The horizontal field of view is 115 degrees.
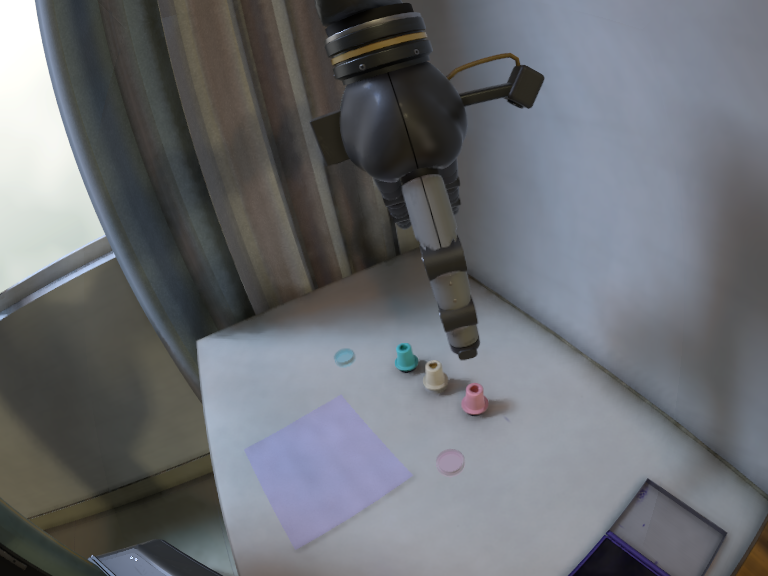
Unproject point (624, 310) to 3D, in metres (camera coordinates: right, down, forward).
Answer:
(0.275, 0.026, 0.377)

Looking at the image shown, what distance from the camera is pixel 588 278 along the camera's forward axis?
415 millimetres

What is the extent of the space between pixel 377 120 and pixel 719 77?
0.893 feet

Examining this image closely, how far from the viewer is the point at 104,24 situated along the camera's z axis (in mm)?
432

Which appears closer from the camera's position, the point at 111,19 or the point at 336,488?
the point at 336,488

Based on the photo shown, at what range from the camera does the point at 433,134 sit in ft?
0.60

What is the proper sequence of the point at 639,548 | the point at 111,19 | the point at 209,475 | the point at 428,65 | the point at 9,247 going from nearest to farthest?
the point at 428,65
the point at 639,548
the point at 111,19
the point at 9,247
the point at 209,475

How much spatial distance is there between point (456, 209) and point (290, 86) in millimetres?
411

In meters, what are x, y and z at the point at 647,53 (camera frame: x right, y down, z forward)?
(0.225, -0.200, 0.228)

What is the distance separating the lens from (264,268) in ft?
2.44

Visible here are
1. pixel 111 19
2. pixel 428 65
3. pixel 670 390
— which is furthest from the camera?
pixel 111 19

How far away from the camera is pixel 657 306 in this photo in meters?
0.33

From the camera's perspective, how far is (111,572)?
50.2 centimetres

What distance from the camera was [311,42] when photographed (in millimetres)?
607

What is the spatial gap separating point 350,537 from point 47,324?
2.671 ft

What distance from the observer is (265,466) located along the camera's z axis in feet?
1.36

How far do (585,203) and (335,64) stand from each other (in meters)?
0.31

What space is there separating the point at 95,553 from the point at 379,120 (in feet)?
4.61

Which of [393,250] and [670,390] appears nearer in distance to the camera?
[670,390]

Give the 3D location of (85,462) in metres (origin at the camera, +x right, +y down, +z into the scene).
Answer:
(-0.880, 0.514, 0.802)

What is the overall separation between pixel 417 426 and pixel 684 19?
19.44 inches

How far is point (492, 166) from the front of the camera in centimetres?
49.7

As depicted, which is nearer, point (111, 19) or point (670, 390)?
point (670, 390)
